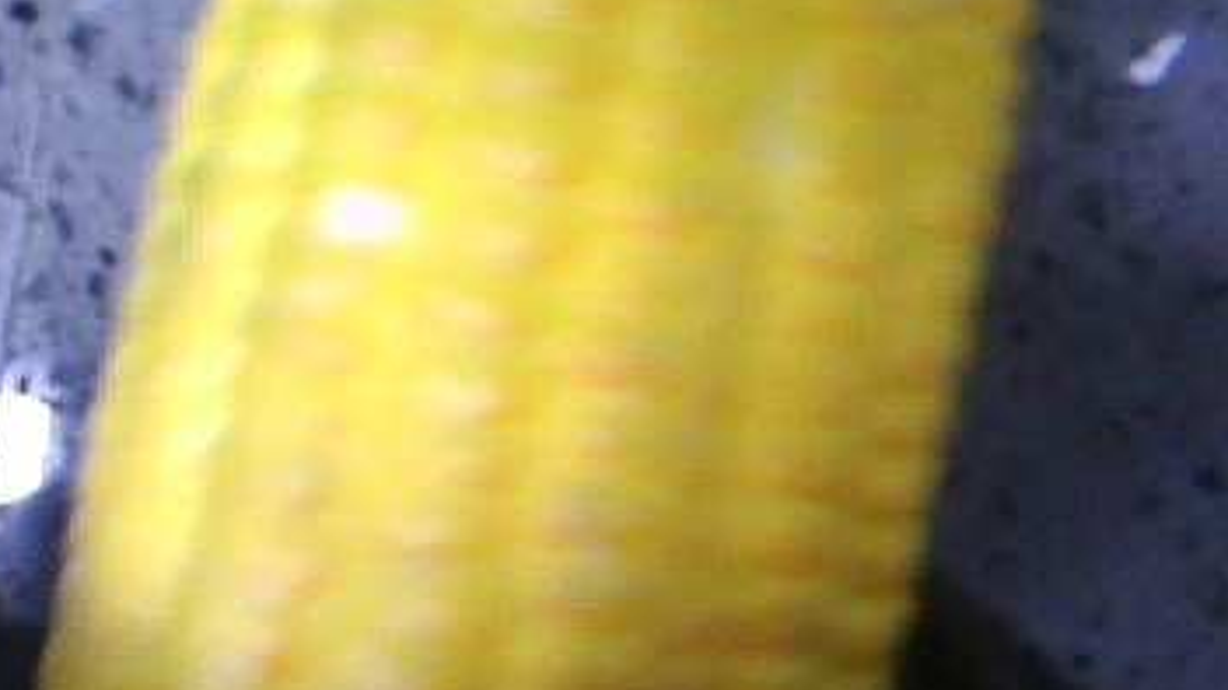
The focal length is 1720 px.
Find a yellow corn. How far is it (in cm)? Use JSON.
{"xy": [523, 418], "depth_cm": 8.4}
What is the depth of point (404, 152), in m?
0.087
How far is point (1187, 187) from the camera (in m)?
0.126
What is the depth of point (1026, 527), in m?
0.128
